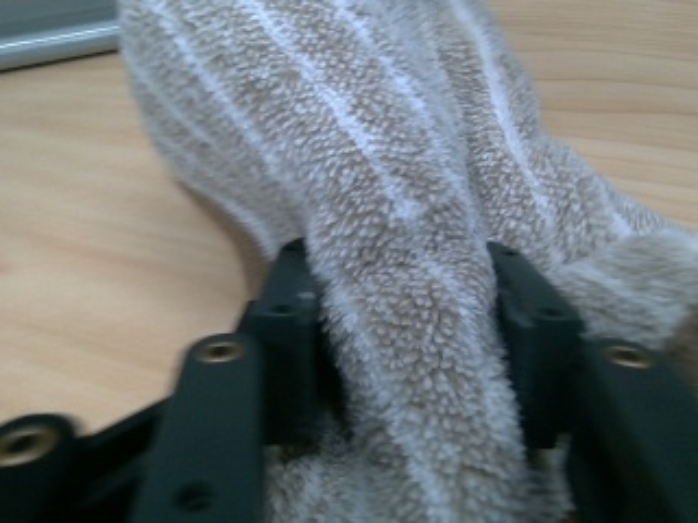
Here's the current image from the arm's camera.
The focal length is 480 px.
what depth is the point at x=592, y=57 at
(A) 671 mm
(B) 164 mm
(C) 81 mm
(D) 332 mm
-> B
For this image, determine the depth of the point at x=262, y=136.
(A) 235 mm
(B) 145 mm
(C) 381 mm
(D) 90 mm
-> D
Please tell me the depth of the point at x=439, y=482 as seen from the camera.
(A) 101 mm
(B) 67 mm
-> B
Tell me the distance between the camera and the point at x=86, y=375.
(A) 877 mm
(B) 226 mm
(C) 114 mm
(D) 445 mm
-> C
How far would I have to move to get from the point at x=262, y=136 to the point at x=86, y=375 in a straight line?
(A) 211 mm
(B) 74 mm
(C) 125 mm
-> B
